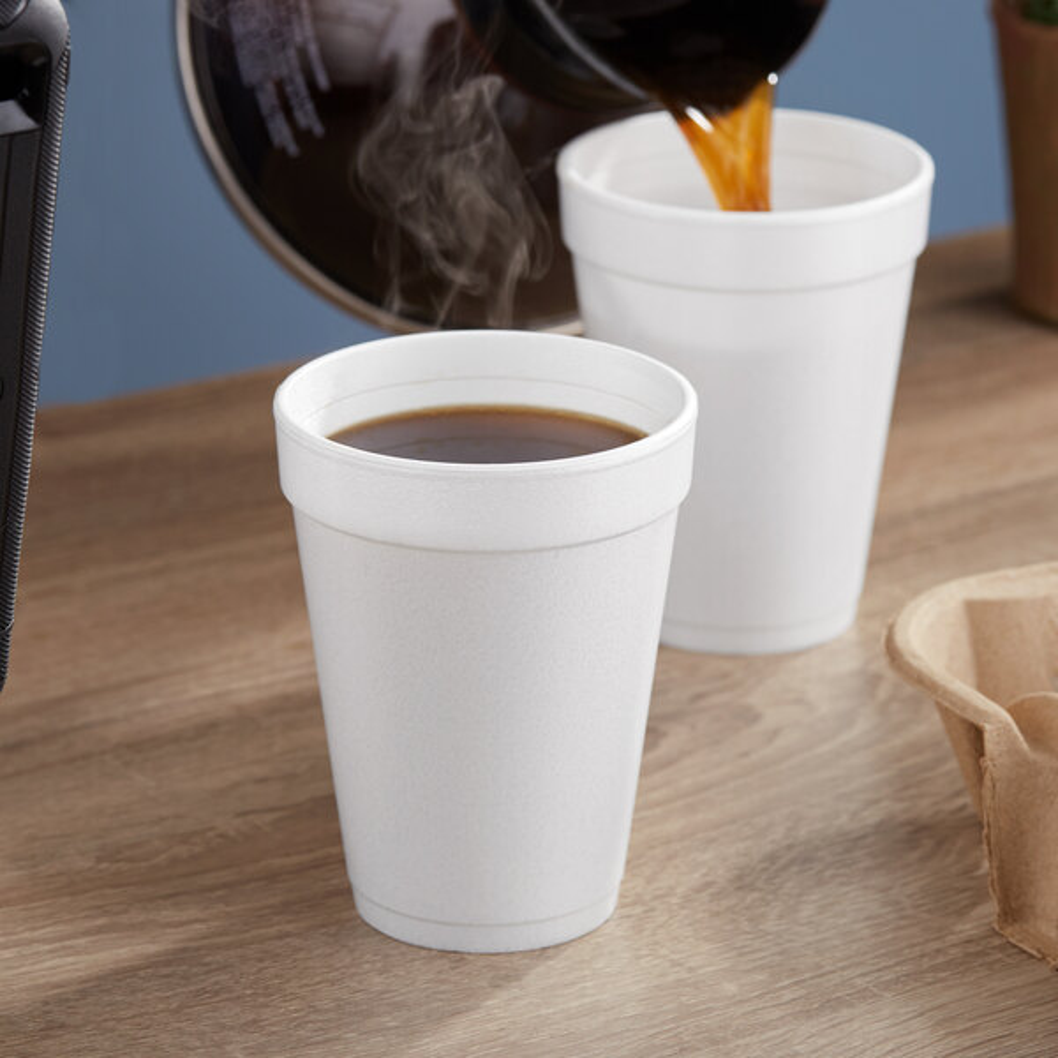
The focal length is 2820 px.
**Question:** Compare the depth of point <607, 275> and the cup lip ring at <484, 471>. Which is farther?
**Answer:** point <607, 275>

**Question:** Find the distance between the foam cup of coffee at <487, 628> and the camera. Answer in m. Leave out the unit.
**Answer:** 0.598

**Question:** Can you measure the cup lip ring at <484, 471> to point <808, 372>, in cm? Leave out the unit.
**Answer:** 19.0

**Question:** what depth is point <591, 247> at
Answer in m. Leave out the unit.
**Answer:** 0.754

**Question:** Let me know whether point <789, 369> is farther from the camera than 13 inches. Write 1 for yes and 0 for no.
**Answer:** 1

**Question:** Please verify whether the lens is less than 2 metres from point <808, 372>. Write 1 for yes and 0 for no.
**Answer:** 1

